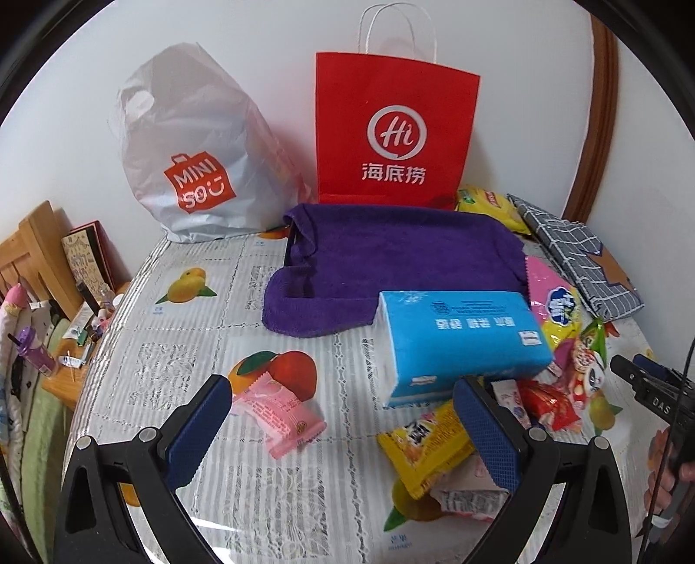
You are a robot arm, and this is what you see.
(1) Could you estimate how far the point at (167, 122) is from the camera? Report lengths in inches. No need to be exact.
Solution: 8 inches
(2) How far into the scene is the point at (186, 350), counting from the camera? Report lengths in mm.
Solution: 238 millimetres
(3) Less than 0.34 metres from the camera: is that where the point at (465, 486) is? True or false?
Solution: true
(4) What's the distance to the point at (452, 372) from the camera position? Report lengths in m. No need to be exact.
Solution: 0.17 metres
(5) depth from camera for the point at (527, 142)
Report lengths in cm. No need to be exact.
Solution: 41 centimetres
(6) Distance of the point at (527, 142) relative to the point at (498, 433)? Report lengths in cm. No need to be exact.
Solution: 64 centimetres
